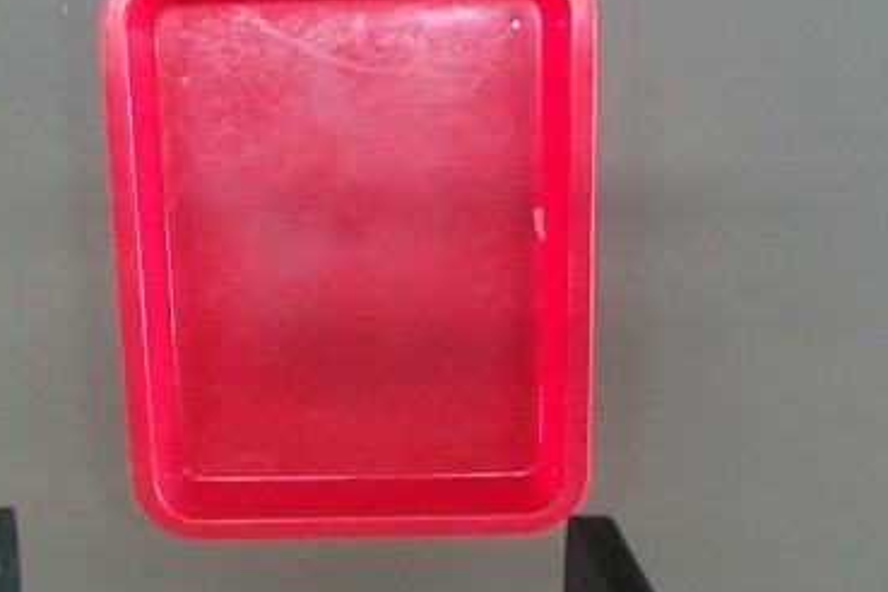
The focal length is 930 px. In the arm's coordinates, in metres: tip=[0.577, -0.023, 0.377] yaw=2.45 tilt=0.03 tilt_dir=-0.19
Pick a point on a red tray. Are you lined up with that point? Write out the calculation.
Red tray: at (352, 138)
Going straight down, the gripper lands at: (356, 212)
Gap right in the image ≈ -0.002 m
Gap up in the image ≈ 0.043 m
Image right, in the arm's axes = (cos(yaw), sin(yaw)) = (cos(2.45), sin(2.45)) = (-0.770, 0.638)
Image up, in the arm's axes = (-sin(yaw), cos(yaw)) = (-0.638, -0.770)
Move = gap right * image right + gap up * image up = -0.002 * (-0.770, 0.638) + 0.043 * (-0.638, -0.770) = (-0.026, -0.034) m
Goal = tip + move = (0.577, -0.023) + (-0.026, -0.034) = (0.551, -0.057) m
Distance to move = sqrt((-0.026)^2 + (-0.034)^2) = 0.043 m
Lined up (within 0.02 m)? 0.043 >= 0.02, so no
